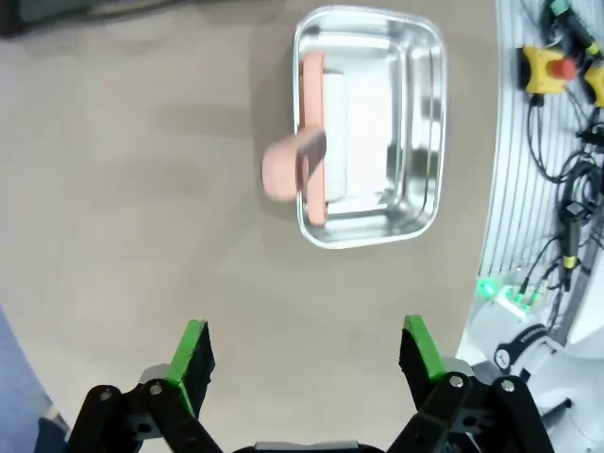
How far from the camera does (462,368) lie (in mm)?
100

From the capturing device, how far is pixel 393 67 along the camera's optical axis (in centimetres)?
28.8

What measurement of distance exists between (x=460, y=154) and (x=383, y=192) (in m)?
0.100

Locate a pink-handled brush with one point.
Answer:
[308,160]

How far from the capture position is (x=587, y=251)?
67.8 cm

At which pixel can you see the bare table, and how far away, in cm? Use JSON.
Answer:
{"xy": [142, 189], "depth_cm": 28.2}

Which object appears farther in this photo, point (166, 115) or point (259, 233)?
point (259, 233)

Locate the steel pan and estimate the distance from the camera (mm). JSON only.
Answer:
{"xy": [367, 179], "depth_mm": 325}

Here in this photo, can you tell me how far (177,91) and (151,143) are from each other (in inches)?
2.00

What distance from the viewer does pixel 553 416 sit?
420mm

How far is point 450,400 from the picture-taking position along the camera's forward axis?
84mm

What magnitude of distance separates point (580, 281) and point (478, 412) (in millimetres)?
940

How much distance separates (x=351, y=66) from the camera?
11.09 inches

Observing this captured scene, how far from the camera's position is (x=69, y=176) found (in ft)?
0.855

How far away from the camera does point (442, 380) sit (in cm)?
9.4

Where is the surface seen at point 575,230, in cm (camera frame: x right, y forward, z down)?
(58.8, 56.9, -0.2)

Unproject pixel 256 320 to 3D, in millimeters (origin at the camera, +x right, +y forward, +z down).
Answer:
(-48, 356, 95)

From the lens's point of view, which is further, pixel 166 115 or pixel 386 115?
pixel 386 115

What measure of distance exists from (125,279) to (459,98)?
38.8cm
